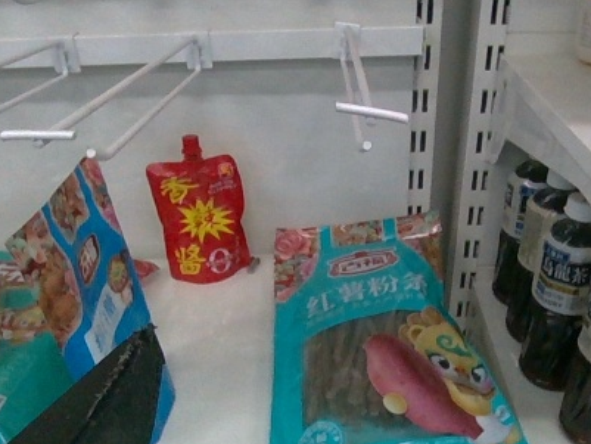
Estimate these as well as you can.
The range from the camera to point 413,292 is 57.8 centimetres.
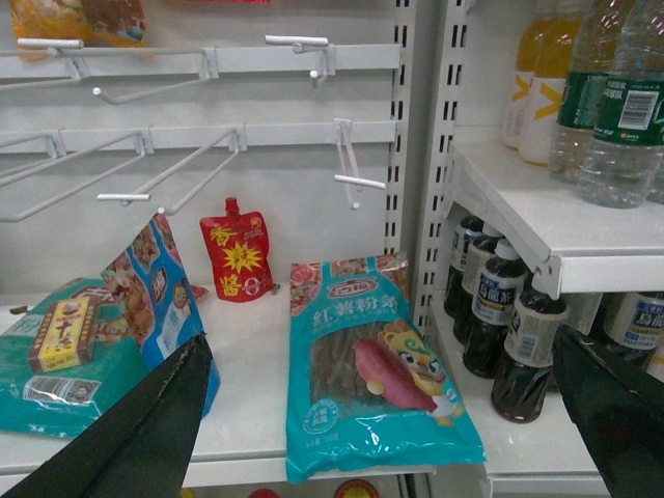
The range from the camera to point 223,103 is 58.3 centimetres.
